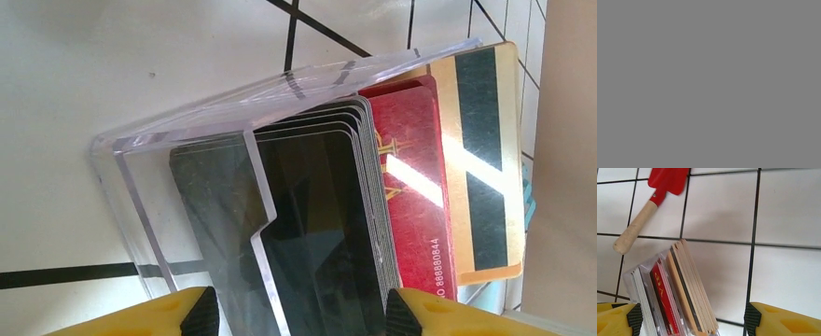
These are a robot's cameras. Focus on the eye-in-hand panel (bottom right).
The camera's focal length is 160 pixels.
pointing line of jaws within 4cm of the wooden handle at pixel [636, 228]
No

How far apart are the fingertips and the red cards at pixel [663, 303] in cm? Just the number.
9.4

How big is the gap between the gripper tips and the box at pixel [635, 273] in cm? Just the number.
11.8

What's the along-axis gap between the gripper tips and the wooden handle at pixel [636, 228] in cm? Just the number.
15.3

